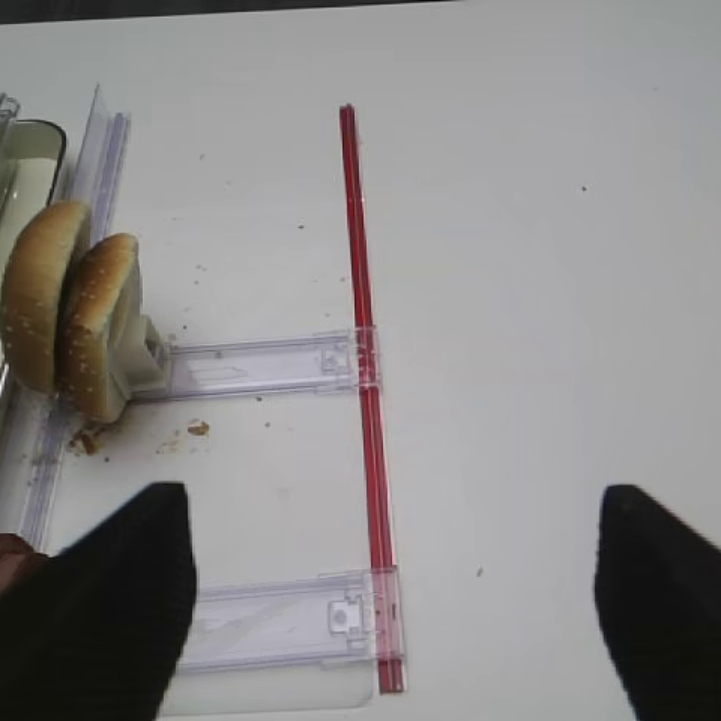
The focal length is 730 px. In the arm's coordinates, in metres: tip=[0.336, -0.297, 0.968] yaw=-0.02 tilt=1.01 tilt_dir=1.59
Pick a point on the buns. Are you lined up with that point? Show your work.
Buns: at (92, 313)
Going straight down, the gripper lands: below the image
Gap right in the image ≈ -0.140 m
Gap up in the image ≈ 0.154 m
Image right, in the arm's axes = (cos(yaw), sin(yaw)) = (cos(-0.02), sin(-0.02)) = (1.000, -0.020)
Image up, in the arm's axes = (-sin(yaw), cos(yaw)) = (0.020, 1.000)
Move = gap right * image right + gap up * image up = -0.140 * (1.000, -0.020) + 0.154 * (0.020, 1.000) = (-0.137, 0.157) m
Goal = tip + move = (0.336, -0.297) + (-0.137, 0.157) = (0.199, -0.140) m
Length of the move = sqrt((-0.137)^2 + 0.157^2) = 0.208 m
Lined up (within 0.02 m)? 0.208 >= 0.02, so no
